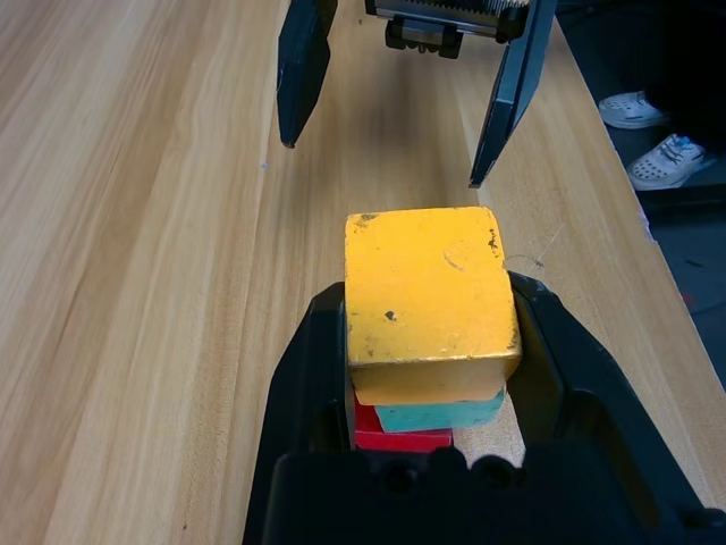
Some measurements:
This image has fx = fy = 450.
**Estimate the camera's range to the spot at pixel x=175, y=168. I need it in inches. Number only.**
12.2

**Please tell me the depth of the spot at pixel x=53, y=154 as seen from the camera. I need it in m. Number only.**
0.329

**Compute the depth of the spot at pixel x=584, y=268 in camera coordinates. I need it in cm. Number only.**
24.0

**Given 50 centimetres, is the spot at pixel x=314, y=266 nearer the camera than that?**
yes

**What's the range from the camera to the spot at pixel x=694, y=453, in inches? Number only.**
7.5

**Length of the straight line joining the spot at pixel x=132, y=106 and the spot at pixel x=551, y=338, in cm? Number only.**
37.0

